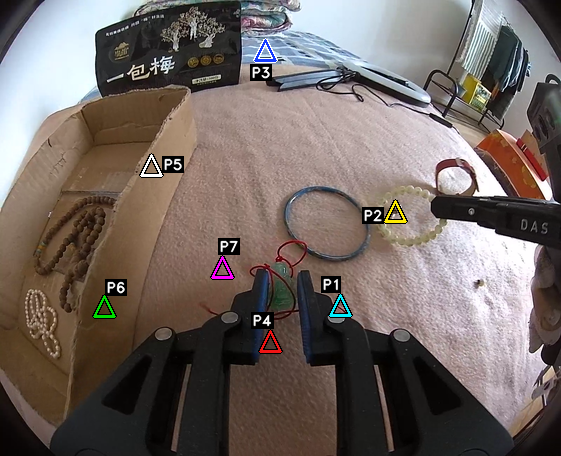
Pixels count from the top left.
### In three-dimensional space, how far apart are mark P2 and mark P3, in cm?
66.2 centimeters

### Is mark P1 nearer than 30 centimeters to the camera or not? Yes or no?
yes

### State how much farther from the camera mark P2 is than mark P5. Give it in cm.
7.2 centimeters

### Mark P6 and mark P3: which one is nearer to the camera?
mark P6

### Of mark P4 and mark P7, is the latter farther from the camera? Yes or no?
yes

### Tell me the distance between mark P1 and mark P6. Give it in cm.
13.5 centimeters

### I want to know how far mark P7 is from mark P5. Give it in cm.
7.8 centimeters

